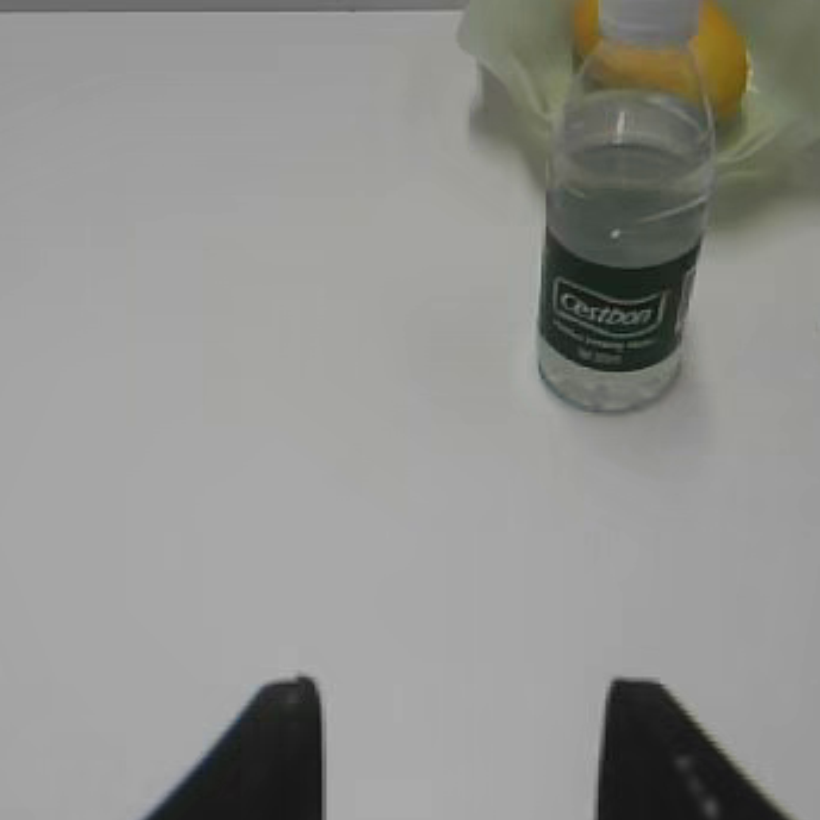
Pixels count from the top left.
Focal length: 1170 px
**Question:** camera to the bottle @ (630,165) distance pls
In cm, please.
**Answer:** It's 39 centimetres away.

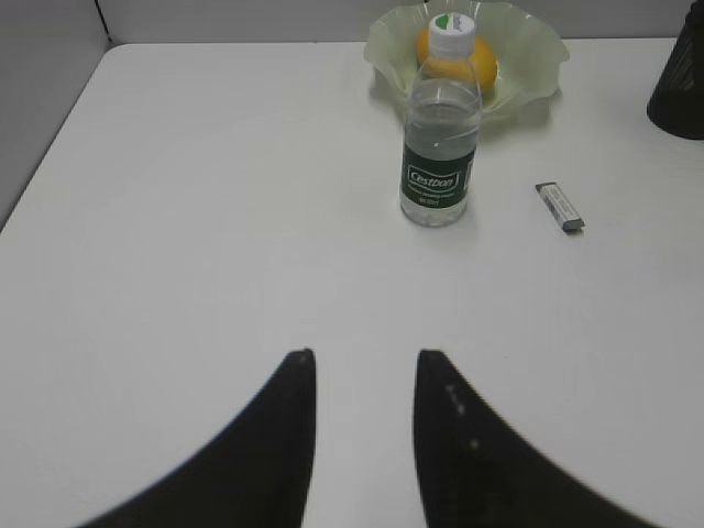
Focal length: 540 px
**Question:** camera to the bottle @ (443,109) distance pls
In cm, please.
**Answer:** It's 39 centimetres away.

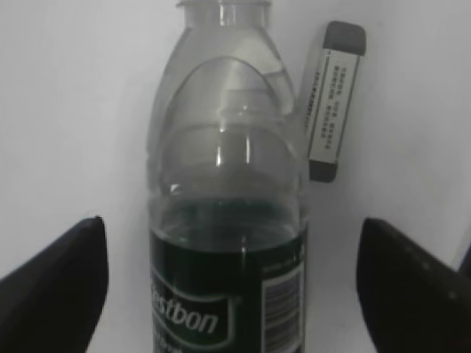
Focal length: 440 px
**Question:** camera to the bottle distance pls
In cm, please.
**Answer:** It's 14 centimetres away.

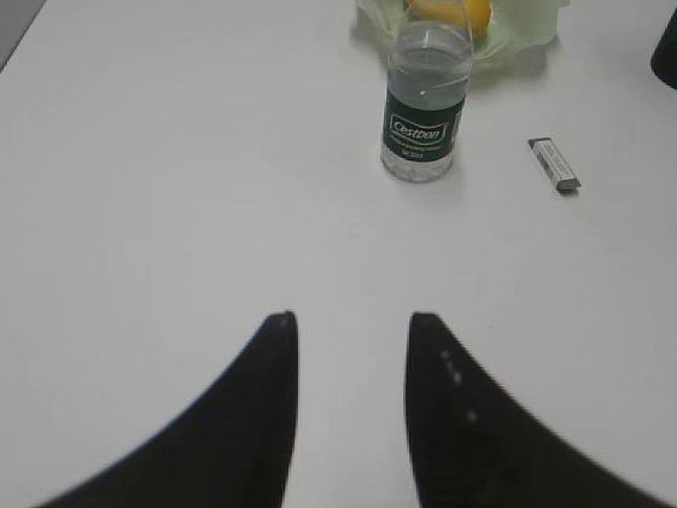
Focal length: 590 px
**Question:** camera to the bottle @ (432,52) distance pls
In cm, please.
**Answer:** It's 39 centimetres away.

